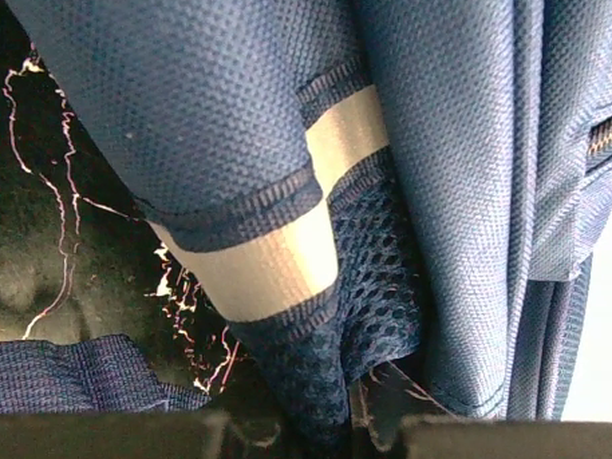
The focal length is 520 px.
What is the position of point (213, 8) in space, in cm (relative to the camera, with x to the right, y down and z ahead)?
(-1.1, -2.6, 6.3)

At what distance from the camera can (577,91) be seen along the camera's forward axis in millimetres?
81

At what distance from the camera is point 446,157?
0.079m

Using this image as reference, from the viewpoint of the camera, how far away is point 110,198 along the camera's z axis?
0.588ft

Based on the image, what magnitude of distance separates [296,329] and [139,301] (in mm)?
134

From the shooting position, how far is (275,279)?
75 millimetres

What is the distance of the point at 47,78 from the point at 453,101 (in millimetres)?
129

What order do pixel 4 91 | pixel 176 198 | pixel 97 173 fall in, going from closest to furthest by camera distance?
pixel 176 198, pixel 4 91, pixel 97 173

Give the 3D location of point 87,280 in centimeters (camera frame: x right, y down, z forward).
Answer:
(-7.3, 1.7, 17.8)

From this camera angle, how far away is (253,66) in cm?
6.7

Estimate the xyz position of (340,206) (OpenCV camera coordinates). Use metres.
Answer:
(0.006, -0.004, 0.087)

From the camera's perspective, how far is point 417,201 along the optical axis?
8.5 centimetres

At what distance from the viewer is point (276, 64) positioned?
6.9cm

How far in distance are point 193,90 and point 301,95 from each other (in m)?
0.017

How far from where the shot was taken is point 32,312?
165 mm

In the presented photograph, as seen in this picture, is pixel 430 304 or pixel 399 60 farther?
pixel 430 304

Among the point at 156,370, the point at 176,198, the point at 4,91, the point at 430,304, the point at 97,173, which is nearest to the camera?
the point at 176,198

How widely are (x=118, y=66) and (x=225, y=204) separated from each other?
0.82 inches

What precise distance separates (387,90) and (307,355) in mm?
42

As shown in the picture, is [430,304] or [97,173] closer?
[430,304]

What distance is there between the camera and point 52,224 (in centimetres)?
16.5

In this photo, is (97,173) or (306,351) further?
(97,173)

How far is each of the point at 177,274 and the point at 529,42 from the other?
6.47 inches
